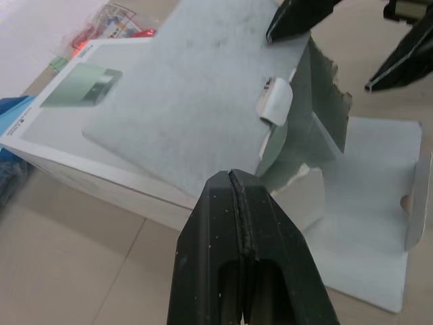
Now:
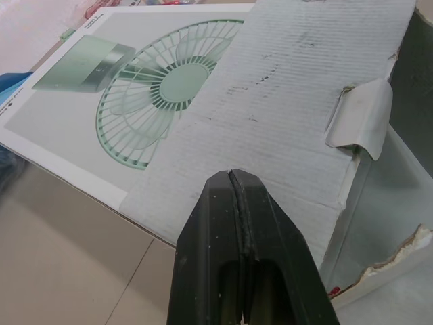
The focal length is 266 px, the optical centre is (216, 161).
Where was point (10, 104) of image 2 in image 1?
[22, 121]
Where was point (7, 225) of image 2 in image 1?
[15, 226]
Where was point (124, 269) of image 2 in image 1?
[121, 246]
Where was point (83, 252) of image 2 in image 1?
[86, 238]
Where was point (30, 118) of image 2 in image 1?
[41, 130]
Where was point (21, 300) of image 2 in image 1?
[36, 282]
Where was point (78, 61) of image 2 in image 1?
[75, 84]
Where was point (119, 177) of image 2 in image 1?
[117, 162]
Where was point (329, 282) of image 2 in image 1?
hidden
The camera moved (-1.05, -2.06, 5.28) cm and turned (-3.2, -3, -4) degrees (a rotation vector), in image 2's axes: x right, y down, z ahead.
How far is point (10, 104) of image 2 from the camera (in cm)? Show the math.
Same point in image 1: (22, 121)
Lens distortion: small
With the camera's turn undone = (22, 121) rotated by (3.2, 3, 4) degrees = (44, 95)
Parallax in x = 44 - 10 = 34 px
Pixels from centre = 44 - 216 = -172 px
Depth = (focal length * move right - pixels from centre * move ahead) / parallax = (266 * (-1.05) - (-172) * 5.28) / 34 = (-279.3 - (-908.16)) / 34 = 628.86 / 34 = 18.5 cm
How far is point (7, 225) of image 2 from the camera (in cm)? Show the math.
Same point in image 1: (15, 226)
Lens distortion: small
With the camera's turn undone = (15, 226) rotated by (3.2, 3, 4) degrees = (35, 195)
Parallax in y = 195 - 225 = -30 px
Pixels from centre = 195 - 161 = 34 px
Depth = (focal length * move down - pixels from centre * move ahead) / parallax = (266 * (-2.06) - 34 * 5.28) / (-30) = (-547.96 - 179.52) / (-30) = -727.48 / (-30) = 24.2 cm
